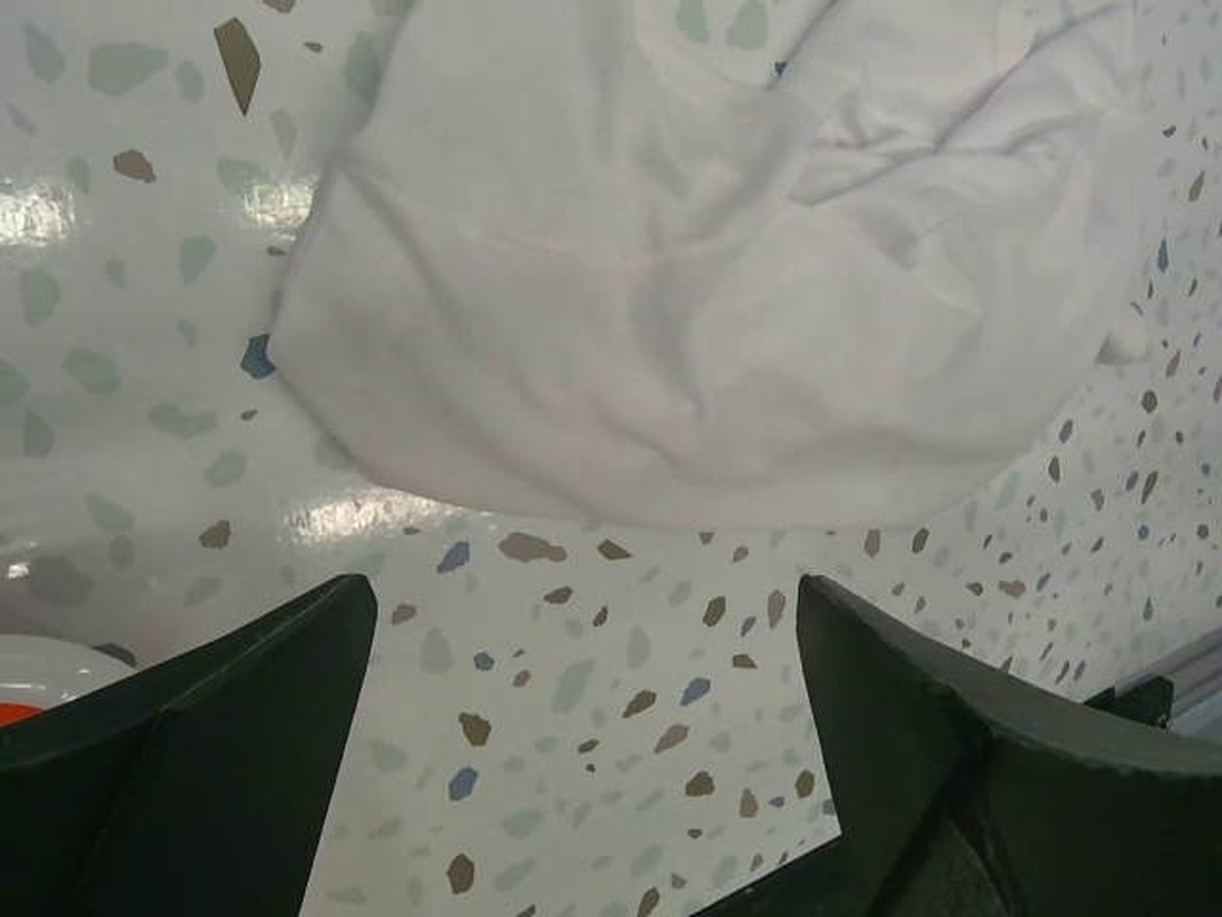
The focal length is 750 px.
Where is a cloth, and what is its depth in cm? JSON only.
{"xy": [608, 281], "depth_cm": 29.5}
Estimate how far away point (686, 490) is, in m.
0.337
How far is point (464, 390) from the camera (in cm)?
27.2
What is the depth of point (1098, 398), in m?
0.492
